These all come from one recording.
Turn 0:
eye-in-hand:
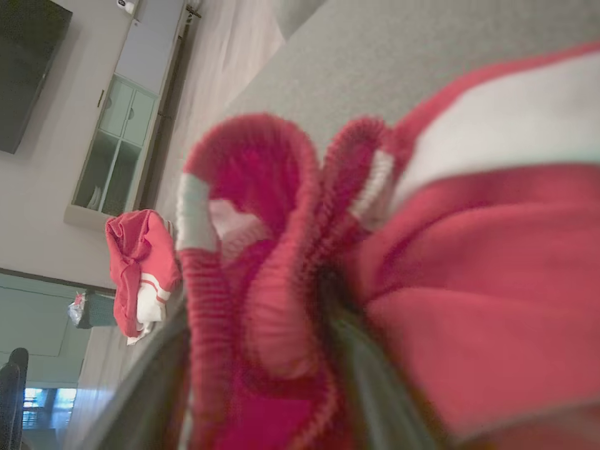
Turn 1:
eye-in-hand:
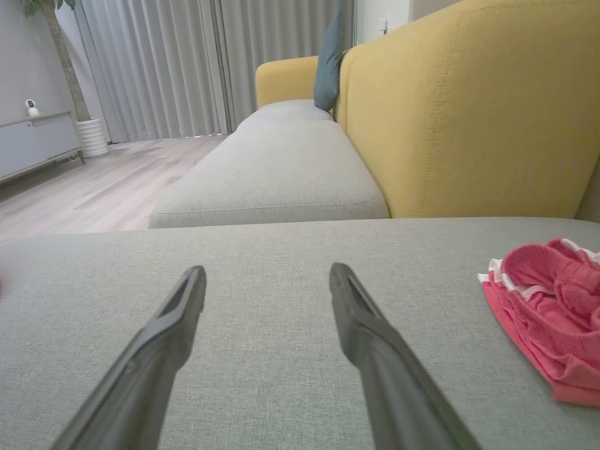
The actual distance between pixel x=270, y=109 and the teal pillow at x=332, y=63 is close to 70.1 cm.
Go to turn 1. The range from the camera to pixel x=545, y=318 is 26.3 cm.
